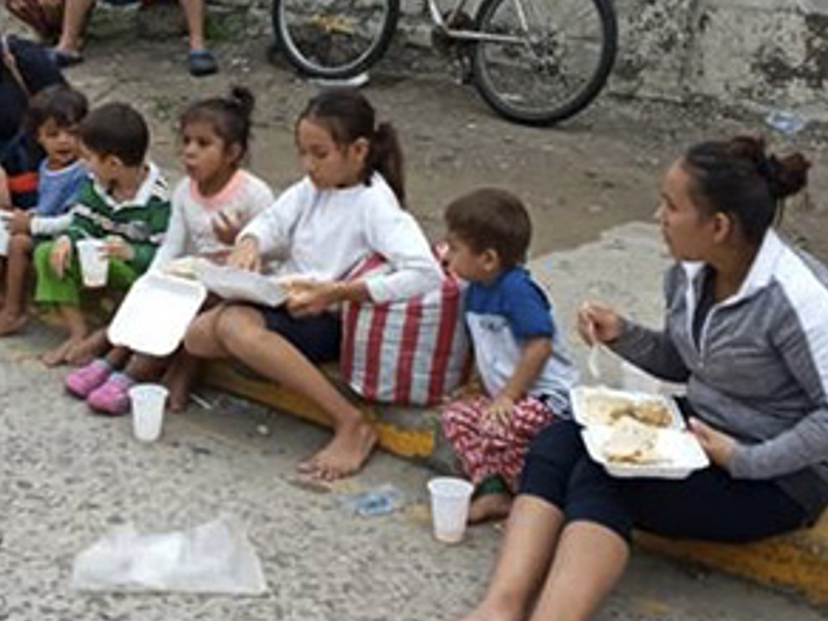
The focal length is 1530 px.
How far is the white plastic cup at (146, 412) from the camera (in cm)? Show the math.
Endpoints: (148, 382), (148, 443)
True span ≈ 16.0 cm
Span in pixels = 443 − 382 = 61 px
Distance = focal length × true span ÷ span in pixels = 1530 × 16.0 ÷ 61 = 401.3 cm
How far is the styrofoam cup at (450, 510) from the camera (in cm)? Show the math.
Endpoints: (450, 477), (450, 544)
True span ≈ 15.5 cm
Span in pixels = 544 − 477 = 67 px
Distance = focal length × true span ÷ span in pixels = 1530 × 15.5 ÷ 67 = 354.0 cm
